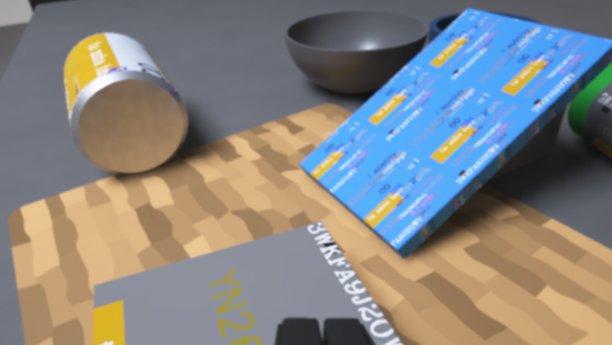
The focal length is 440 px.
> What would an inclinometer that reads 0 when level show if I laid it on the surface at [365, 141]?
Around 29 degrees.
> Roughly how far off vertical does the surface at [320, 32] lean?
Around 20 degrees.
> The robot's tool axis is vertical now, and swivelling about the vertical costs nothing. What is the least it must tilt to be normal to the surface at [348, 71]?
Around 68 degrees.
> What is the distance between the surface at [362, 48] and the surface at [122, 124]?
Around 26.7 cm.
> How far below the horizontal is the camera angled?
Around 33 degrees.
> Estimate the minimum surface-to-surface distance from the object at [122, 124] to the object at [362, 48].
Around 11.0 cm.
